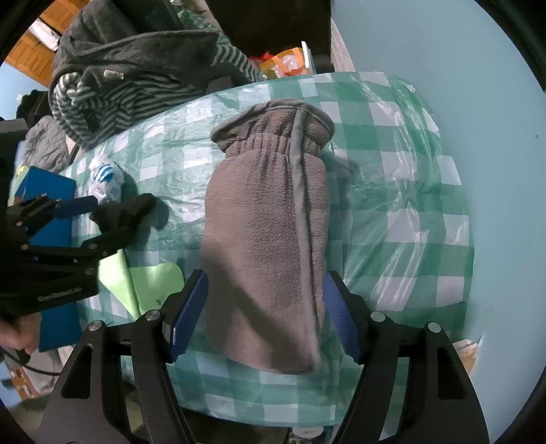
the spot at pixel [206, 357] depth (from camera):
7 in
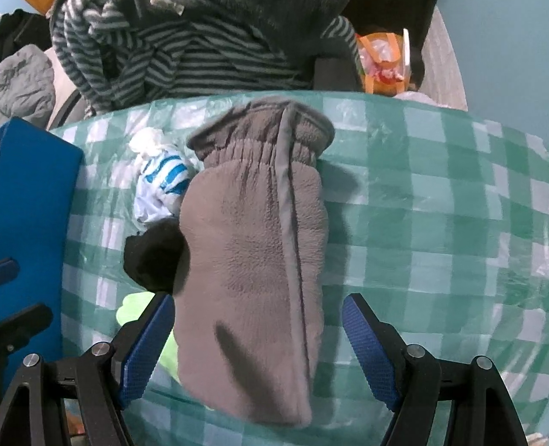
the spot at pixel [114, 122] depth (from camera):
10 in
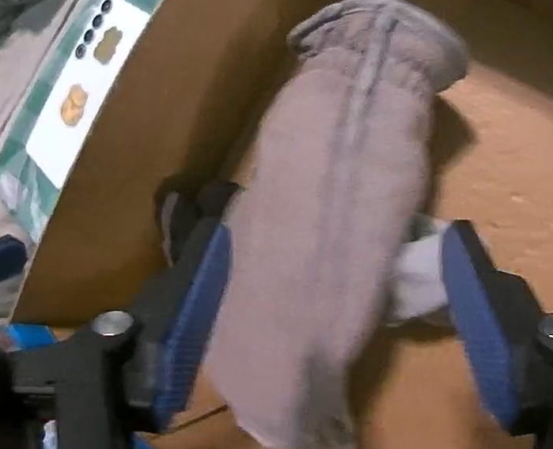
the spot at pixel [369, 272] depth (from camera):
8 in
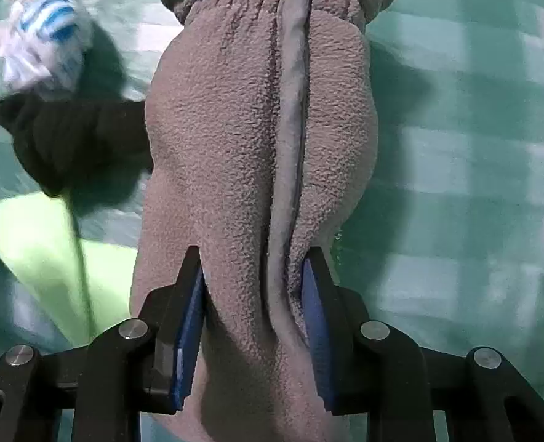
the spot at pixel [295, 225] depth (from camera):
4 in
